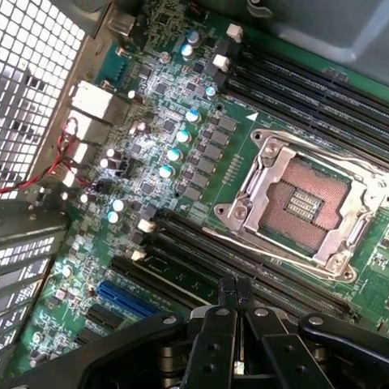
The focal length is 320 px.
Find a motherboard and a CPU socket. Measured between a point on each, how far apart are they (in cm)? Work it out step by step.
Motherboard: at (187, 153), depth ≈ 22.0 cm
CPU socket: at (307, 207), depth ≈ 20.8 cm
Offset in the image plane ≈ 8.8 cm
Depth offset = 22.0 - 20.8 = 1.2 cm
Straight-line distance = √(offset in the image plane² + depth offset²) = √(8.8² + 1.2²) = 8.9 cm
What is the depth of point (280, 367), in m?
0.076
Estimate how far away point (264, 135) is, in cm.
21.1
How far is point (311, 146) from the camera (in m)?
0.204
